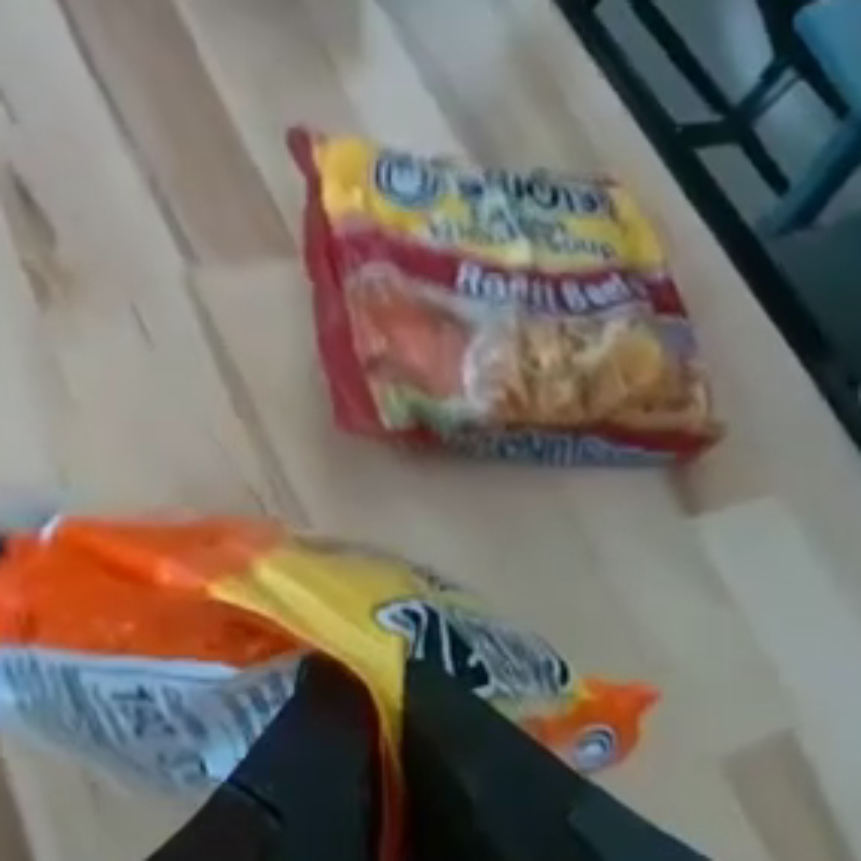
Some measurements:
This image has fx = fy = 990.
(1) If the two objects were slid sideways until they lined up along the camera's line of sight, which would block the other from view, the orange ramen packet seen at (x=498, y=310) or the orange-and-yellow packet seen at (x=116, y=632)?
Solution: the orange-and-yellow packet
(2) Which of the orange ramen packet seen at (x=498, y=310) or the orange-and-yellow packet seen at (x=116, y=632) could a straight wire from the camera reach only using the longer length?
Solution: the orange ramen packet
(3) Once the picture is given a quarter turn to the left, is the orange ramen packet seen at (x=498, y=310) positioned lower or higher than the orange-and-yellow packet seen at (x=116, y=632)?
Solution: higher
(4) From the camera's view, to catch the orange-and-yellow packet seen at (x=116, y=632) before it topples sideways into the orange ramen packet seen at (x=498, y=310), put the support on its right or left side?
Solution: right
